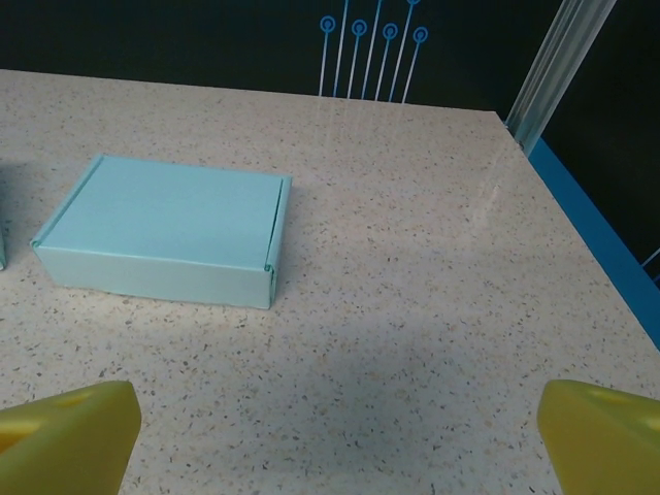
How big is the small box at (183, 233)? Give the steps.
True size ~ 15.3 cm
Edge pixels: (50, 218), (281, 244)
Size in the image = sqrt((281 - 50)**2 + (244 - 218)**2) = 232 px
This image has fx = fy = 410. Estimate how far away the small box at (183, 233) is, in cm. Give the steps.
Distance = focal length * true size / size in the image = 410 * 15.3 / 232 = 27.0 cm
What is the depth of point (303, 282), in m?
0.308
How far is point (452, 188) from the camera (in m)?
0.416
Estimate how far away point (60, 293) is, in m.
0.274
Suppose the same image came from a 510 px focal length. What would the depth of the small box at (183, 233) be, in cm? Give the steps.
Distance = focal length * true size / size in the image = 510 * 15.3 / 232 = 33.6 cm
